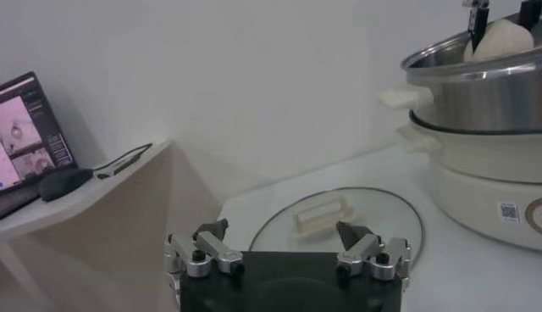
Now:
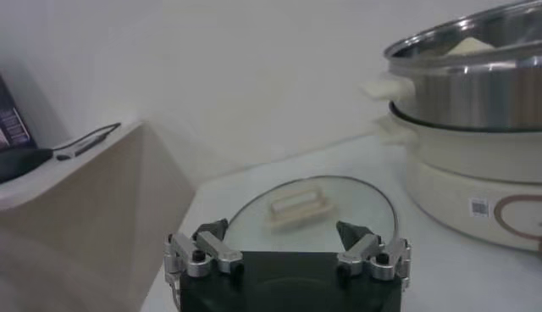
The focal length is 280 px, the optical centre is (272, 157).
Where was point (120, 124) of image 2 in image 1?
[152, 144]
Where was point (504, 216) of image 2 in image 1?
[536, 219]
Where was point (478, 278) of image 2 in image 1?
[515, 285]
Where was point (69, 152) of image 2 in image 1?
[108, 171]
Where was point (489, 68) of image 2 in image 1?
[508, 72]
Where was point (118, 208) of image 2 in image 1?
[149, 225]
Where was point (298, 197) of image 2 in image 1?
[323, 207]
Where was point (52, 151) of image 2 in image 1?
[93, 171]
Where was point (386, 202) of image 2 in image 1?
[412, 210]
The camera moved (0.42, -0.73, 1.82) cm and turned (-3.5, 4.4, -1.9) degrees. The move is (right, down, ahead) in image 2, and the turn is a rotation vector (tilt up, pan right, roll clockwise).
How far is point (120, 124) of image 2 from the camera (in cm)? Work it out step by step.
Match in image 1: (152, 144)
Lens distortion: small
Corrected for the turn = (152, 144) rotated by (3.5, -4.4, 1.9) degrees = (126, 121)
Shift in x = 126 - 120 = 6 px, too small to triangulate
Estimated depth ≈ 62.8 cm
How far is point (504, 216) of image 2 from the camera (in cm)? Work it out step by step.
Match in image 1: (536, 219)
Lens distortion: small
Corrected for the turn = (536, 219) rotated by (3.5, -4.4, 1.9) degrees = (494, 206)
Shift in x = 494 - 504 = -10 px
Pixels from centre = 494 - 272 = 222 px
Depth = (focal length * move right - pixels from centre * move ahead) / shift = (280 * 0.42 - 222 * 1.82) / (-10) = (117.6 - 404.04) / (-10) = -286.44 / (-10) = 28.6 cm
